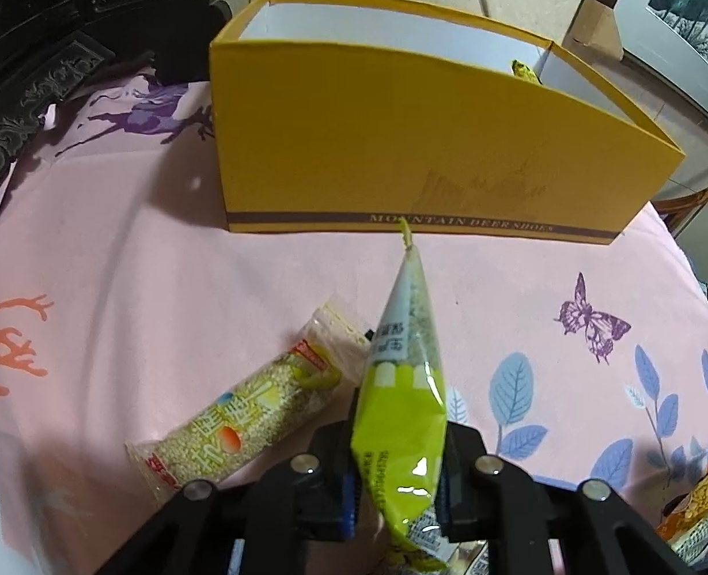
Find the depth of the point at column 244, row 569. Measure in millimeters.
Close to 46 millimeters.
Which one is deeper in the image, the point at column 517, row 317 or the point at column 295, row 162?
the point at column 517, row 317
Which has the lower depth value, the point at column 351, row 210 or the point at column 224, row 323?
The point at column 224, row 323 is closest.
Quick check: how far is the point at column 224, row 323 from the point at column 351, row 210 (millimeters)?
Around 99 millimeters.
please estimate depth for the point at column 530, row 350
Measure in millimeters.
The camera is 193 millimeters from the point at column 530, row 350.
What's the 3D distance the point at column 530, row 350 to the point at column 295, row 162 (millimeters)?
174 millimeters or so.
